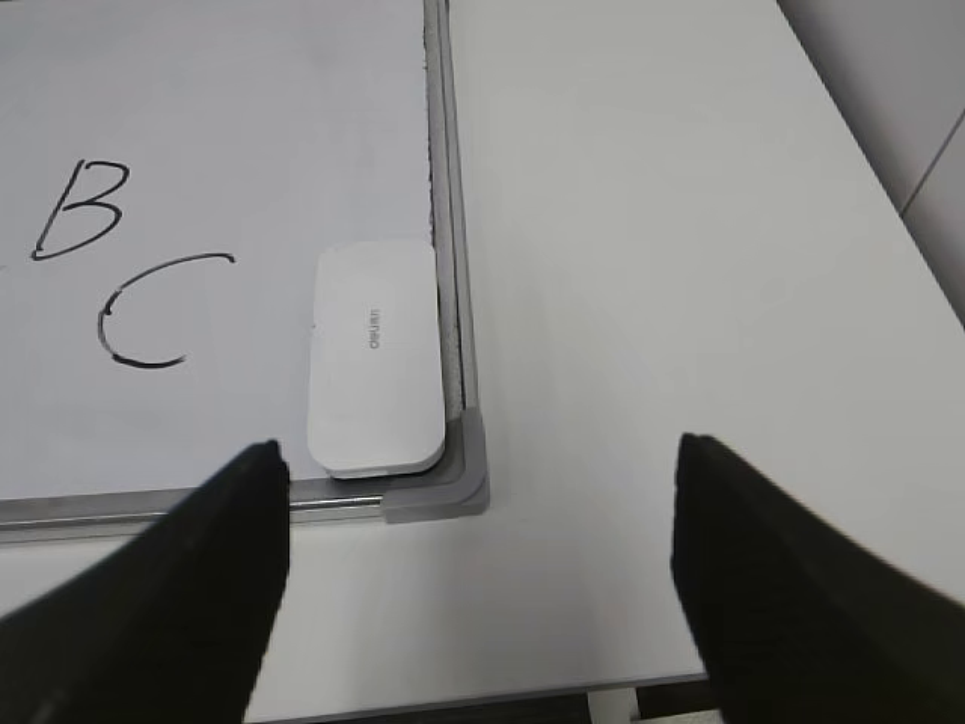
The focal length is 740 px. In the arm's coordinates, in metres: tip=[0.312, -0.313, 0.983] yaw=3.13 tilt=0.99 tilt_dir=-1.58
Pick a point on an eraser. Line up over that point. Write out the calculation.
Eraser: pixel (374, 358)
Going straight down, the gripper lands at: (469, 678)
Gap right in the picture ≈ -0.044 m
Gap up in the picture ≈ 0.133 m
Picture right, in the arm's axes = (cos(yaw), sin(yaw)) = (cos(3.13), sin(3.13)) = (-1.000, 0.012)
Picture up, in the arm's axes = (-sin(yaw), cos(yaw)) = (-0.012, -1.000)
Move = gap right * picture right + gap up * picture up = -0.044 * (-1.000, 0.012) + 0.133 * (-0.012, -1.000) = (0.042, -0.134) m
New position = tip + move = (0.312, -0.313) + (0.042, -0.134) = (0.354, -0.447) m
Length of the move = sqrt(0.042^2 + (-0.134)^2) = 0.140 m
Already lined up (within 0.02 m)? 0.140 >= 0.02, so no
